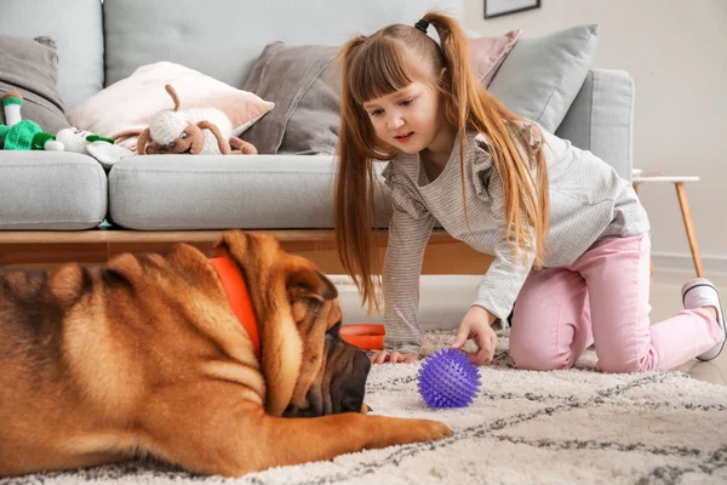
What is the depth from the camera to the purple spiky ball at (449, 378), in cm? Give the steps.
Edges: (417, 378), (480, 378)
Real size across the view ≈ 13.0 cm
Size in pixels = 480 - 417 = 63 px
Focal length ≈ 750 px
Depth = focal length * real size / size in pixels = 750 * 13.0 / 63 = 154.8 cm
